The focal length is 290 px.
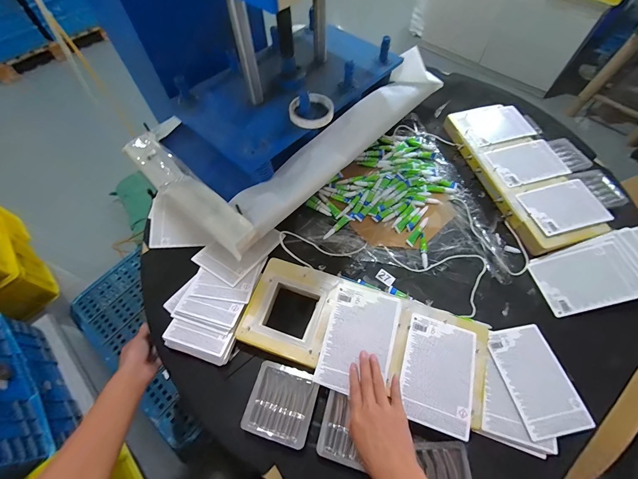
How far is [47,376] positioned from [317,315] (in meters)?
0.627

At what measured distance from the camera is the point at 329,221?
0.669m

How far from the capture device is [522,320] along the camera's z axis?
56.1 centimetres

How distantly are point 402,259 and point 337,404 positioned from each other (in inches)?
12.15

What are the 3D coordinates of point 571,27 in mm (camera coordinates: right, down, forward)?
(1481, -1244, 1706)

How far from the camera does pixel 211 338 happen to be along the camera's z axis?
20.34 inches

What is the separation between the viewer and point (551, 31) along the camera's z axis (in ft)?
5.819

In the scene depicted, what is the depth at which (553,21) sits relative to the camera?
172.7 cm

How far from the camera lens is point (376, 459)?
1.244 feet

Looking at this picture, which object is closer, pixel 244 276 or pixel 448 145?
pixel 244 276

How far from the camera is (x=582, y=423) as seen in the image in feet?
1.541

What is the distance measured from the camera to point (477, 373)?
1.589ft

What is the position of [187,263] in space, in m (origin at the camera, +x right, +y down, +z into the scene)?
(-0.272, 0.050, 0.600)

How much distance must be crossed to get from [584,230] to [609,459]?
0.405 meters

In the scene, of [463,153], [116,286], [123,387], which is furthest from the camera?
[116,286]

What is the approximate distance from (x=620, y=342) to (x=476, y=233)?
31.4cm

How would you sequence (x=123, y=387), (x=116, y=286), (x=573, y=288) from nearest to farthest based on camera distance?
(x=123, y=387), (x=573, y=288), (x=116, y=286)

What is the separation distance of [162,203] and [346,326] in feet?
1.525

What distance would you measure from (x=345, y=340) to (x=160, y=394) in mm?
613

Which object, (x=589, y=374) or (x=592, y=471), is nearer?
(x=592, y=471)

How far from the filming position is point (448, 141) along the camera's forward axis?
31.27 inches

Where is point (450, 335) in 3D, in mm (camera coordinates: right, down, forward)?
(232, 169, 513)
